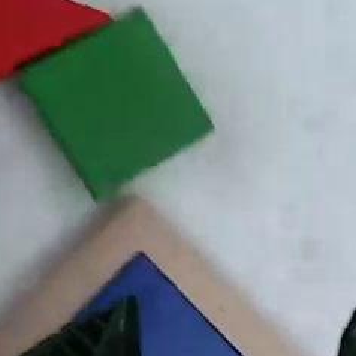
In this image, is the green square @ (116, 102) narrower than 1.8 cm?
Nope
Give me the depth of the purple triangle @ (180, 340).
Roughly 17.0 cm
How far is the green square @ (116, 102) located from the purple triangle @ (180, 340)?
Roughly 6.2 cm
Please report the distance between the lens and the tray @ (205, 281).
Roughly 17.1 cm
